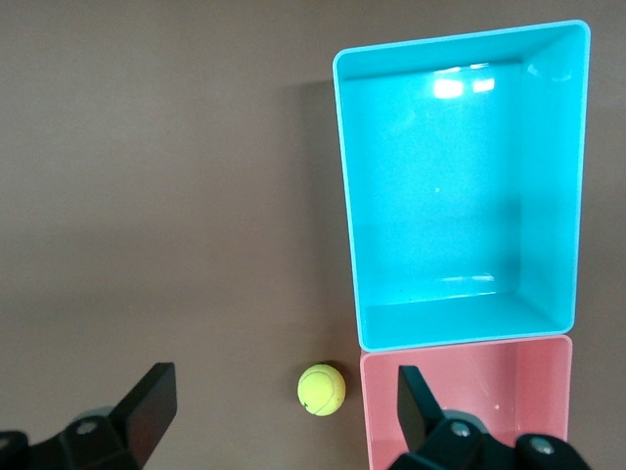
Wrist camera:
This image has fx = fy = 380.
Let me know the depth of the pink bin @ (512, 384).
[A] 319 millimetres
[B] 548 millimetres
B
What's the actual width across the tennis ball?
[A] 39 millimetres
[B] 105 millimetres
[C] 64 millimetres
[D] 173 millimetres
C
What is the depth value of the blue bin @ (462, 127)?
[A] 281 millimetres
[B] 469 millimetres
B
